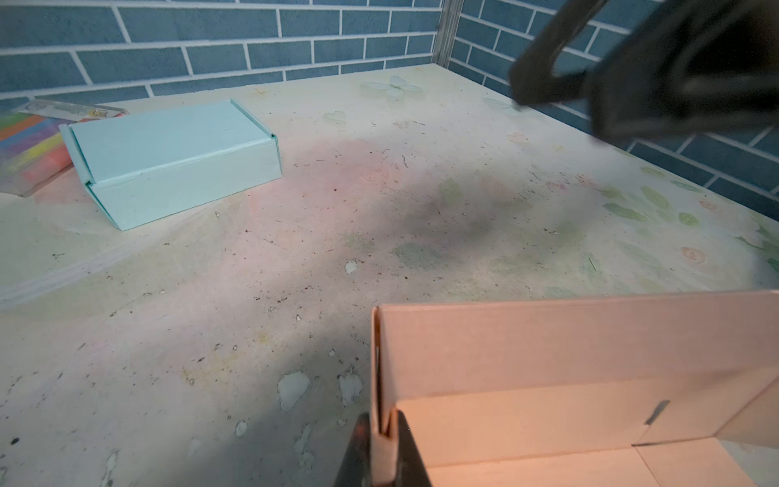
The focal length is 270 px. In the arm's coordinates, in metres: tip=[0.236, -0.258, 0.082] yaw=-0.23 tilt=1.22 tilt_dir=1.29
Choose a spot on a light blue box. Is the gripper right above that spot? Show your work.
Light blue box: at (158, 163)
Where the gripper would land: (376, 424)
Gap right in the image ≈ -0.178 m
Gap up in the image ≈ 0.190 m
Image right, in the arm's axes = (cos(yaw), sin(yaw)) = (cos(-0.23), sin(-0.23)) = (0.974, -0.228)
Image up, in the arm's axes = (-sin(yaw), cos(yaw)) = (0.228, 0.974)
Move = gap right * image right + gap up * image up = -0.178 * (0.974, -0.228) + 0.190 * (0.228, 0.974) = (-0.130, 0.226) m
Goal = tip + move = (0.236, -0.258) + (-0.130, 0.226) = (0.106, -0.032) m
Distance to move = sqrt((-0.130)^2 + 0.226^2) = 0.261 m
Lined up (within 0.02 m)? 0.261 >= 0.02, so no
